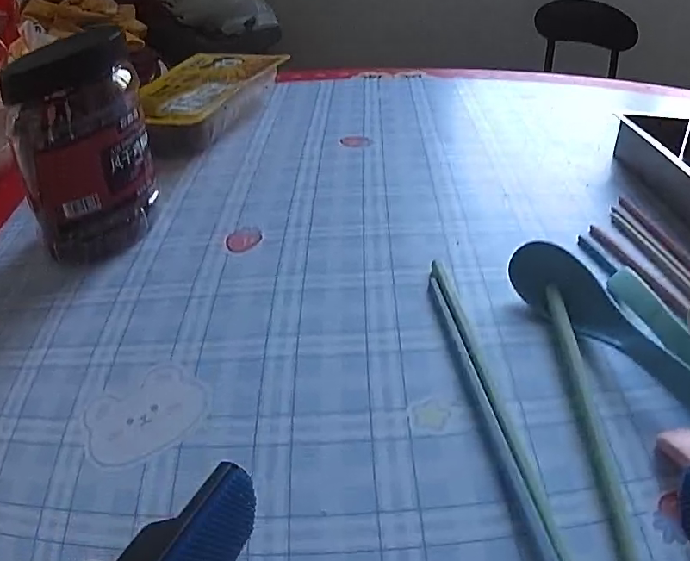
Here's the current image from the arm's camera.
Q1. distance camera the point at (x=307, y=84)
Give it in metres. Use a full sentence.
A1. The z-distance from the camera to the point at (x=307, y=84) is 0.591 metres.

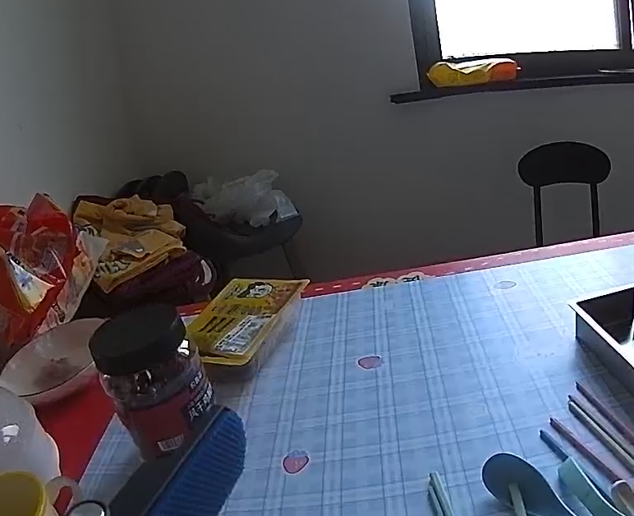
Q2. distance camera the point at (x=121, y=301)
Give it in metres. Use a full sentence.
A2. The z-distance from the camera to the point at (x=121, y=301) is 0.891 metres.

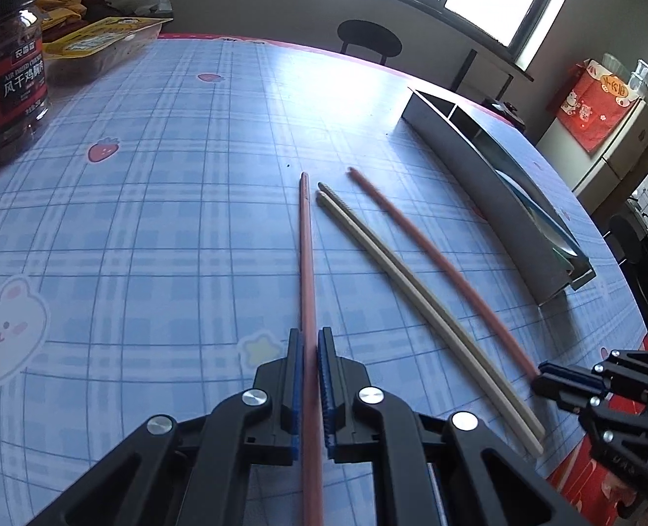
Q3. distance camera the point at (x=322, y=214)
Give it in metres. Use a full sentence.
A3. The z-distance from the camera to the point at (x=322, y=214) is 0.185 metres.

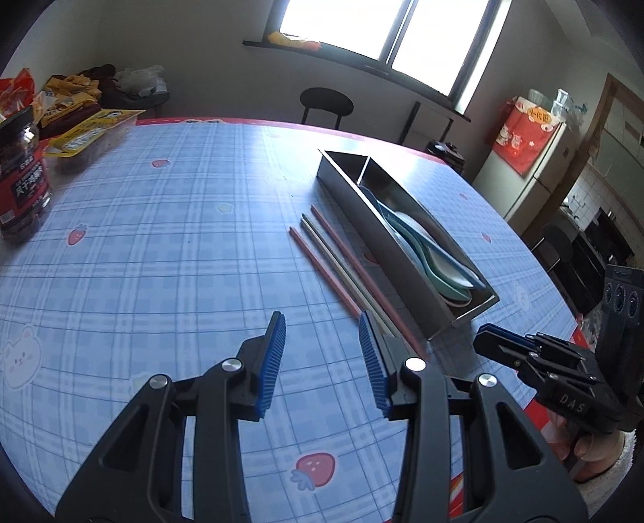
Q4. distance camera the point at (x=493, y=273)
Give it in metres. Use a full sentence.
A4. The z-distance from the camera to the point at (x=493, y=273) is 0.318 metres.

